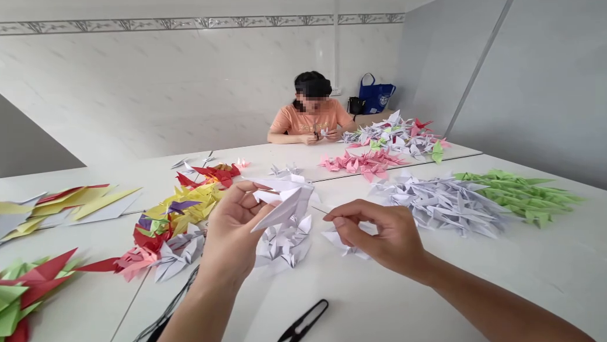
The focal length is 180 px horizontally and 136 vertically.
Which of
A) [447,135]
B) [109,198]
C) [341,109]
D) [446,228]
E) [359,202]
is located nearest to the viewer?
[359,202]

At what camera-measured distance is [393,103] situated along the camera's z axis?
2243 millimetres

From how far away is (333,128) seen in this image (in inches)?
50.80

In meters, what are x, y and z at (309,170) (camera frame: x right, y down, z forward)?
(0.026, -0.005, 0.748)

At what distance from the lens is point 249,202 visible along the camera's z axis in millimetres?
216

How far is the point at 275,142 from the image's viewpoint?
1.184 metres

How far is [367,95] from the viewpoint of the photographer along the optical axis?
2034mm

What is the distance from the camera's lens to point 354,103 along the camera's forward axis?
6.837ft

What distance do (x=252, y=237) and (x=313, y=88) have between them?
3.452 feet

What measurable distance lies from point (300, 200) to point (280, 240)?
309 millimetres

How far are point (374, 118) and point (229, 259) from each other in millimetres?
2316

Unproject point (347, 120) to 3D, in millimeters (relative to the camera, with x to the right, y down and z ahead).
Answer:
(296, -453, 1255)

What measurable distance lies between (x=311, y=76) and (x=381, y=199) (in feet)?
2.967

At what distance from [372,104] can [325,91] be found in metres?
1.254

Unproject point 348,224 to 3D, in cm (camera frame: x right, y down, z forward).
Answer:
(4.5, 7.1, 17.9)

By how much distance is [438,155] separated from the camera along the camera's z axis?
75.9 centimetres

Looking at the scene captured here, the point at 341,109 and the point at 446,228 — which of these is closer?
the point at 446,228

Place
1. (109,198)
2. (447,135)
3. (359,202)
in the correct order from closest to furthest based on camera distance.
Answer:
(359,202)
(109,198)
(447,135)

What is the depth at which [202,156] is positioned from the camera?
1052 millimetres

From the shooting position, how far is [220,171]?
74.4 cm

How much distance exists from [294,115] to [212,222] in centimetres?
115.4

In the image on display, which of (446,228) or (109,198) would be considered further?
(109,198)
